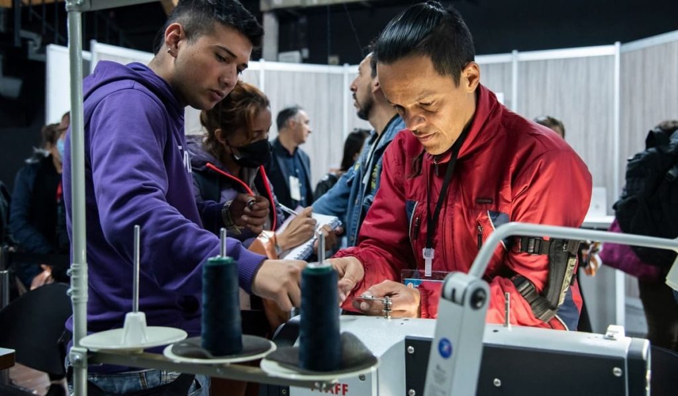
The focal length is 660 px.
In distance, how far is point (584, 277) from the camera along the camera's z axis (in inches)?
205

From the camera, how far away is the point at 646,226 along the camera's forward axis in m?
3.42

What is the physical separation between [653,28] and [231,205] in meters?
5.09

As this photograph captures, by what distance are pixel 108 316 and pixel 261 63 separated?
493 centimetres

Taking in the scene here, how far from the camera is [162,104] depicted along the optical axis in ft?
4.48

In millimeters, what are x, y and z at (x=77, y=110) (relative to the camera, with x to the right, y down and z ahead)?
(-397, -132, 1000)

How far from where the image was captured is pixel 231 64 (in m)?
1.50

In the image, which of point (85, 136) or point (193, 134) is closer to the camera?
point (85, 136)

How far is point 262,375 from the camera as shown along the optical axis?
2.84 feet

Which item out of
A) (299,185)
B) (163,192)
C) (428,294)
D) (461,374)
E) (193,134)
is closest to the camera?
(461,374)

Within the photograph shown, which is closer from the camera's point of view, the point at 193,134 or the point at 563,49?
the point at 193,134

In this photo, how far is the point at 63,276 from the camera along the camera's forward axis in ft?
12.2

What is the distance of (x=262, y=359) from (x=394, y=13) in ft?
19.0

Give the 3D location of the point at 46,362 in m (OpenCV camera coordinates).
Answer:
(-1.03, 0.58, 2.33)

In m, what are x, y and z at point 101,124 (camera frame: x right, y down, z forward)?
(-0.44, -0.14, 1.22)

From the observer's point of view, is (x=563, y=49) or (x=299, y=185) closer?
(x=299, y=185)

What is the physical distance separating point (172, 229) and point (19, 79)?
20.7 ft

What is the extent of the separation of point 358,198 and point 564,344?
167 centimetres

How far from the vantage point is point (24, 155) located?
22.5 feet

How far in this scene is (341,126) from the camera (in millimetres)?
6246

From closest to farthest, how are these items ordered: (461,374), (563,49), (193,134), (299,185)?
(461,374)
(193,134)
(299,185)
(563,49)

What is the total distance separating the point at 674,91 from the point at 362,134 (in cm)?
250

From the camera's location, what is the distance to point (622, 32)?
5.87m
